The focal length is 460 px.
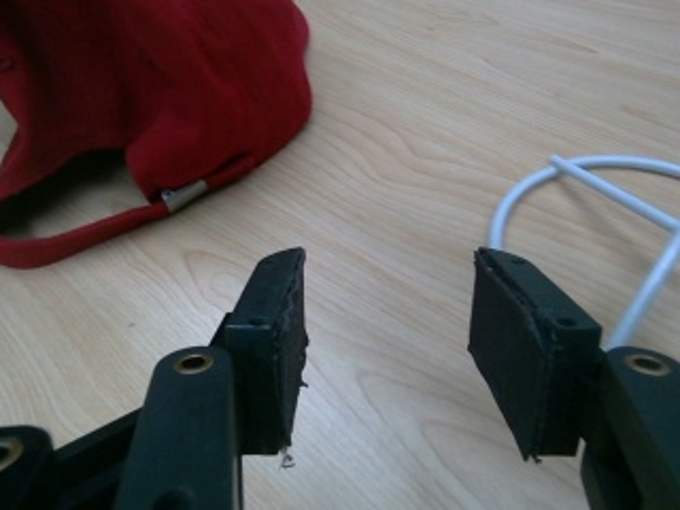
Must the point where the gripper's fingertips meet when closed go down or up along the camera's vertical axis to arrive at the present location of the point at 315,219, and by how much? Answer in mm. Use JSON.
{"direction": "up", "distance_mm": 23}

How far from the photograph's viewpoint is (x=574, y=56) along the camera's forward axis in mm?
299

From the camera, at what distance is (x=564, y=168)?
0.732 feet

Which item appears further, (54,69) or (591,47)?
(591,47)

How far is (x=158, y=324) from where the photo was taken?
18.8 centimetres

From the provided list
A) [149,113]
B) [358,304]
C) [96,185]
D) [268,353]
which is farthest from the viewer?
[96,185]

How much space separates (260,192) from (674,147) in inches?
8.55

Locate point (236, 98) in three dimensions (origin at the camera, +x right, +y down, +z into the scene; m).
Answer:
(-0.048, -0.073, 0.216)

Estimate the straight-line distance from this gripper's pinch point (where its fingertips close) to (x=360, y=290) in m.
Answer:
0.081

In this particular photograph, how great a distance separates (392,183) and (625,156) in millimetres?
123

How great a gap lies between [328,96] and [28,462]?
0.860ft

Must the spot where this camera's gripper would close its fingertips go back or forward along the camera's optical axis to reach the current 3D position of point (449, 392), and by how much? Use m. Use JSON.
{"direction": "forward", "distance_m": 0.051}

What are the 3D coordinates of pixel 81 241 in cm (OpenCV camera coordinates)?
(-11.7, -0.6, 21.2)

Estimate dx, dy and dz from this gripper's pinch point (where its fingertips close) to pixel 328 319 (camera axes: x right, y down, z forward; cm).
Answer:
(-1.6, 1.9, 7.2)

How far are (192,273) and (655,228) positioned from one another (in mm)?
207

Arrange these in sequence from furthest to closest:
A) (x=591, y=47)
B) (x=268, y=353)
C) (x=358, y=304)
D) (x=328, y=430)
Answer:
(x=591, y=47)
(x=358, y=304)
(x=328, y=430)
(x=268, y=353)

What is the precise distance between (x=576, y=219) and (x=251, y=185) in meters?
0.158

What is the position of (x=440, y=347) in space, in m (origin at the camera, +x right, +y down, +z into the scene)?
(0.038, 0.035, 0.174)

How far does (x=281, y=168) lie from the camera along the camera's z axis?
24.4 cm

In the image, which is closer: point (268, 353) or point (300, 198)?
point (268, 353)

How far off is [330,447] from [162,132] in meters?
0.151

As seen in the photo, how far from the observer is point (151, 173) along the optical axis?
0.210 meters

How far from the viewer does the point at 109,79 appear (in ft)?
0.667

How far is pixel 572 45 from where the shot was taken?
30.8 centimetres

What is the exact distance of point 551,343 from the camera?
71 millimetres

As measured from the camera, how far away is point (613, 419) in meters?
0.063
